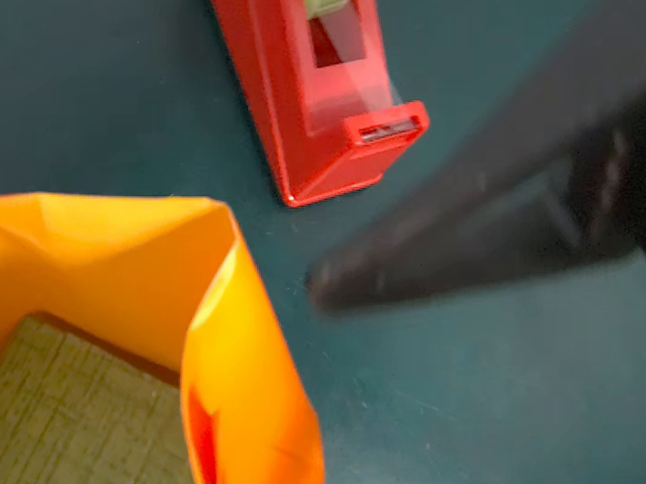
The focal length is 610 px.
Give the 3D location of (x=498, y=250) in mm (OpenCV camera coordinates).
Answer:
(37, 1, 143)

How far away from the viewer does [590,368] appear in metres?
0.377

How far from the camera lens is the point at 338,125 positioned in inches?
10.75

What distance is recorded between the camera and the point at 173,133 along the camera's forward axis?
0.972 feet

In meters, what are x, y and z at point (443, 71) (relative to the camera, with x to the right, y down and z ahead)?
(0.071, -0.100, 0.390)

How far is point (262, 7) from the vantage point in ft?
0.929

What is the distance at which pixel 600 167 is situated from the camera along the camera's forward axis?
127mm

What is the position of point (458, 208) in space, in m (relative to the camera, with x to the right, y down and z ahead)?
(0.023, -0.006, 0.116)

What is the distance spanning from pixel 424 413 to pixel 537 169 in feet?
0.749

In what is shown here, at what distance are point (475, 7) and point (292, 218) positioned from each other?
0.670 feet

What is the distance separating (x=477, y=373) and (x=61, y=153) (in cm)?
23.6

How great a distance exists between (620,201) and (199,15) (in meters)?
0.248

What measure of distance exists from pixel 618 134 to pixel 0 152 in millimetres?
241

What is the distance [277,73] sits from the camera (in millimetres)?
287

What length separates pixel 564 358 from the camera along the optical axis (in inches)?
14.61

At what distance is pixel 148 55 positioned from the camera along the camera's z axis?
0.984 feet

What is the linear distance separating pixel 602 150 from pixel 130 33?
0.247m

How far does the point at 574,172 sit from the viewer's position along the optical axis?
13.2 centimetres
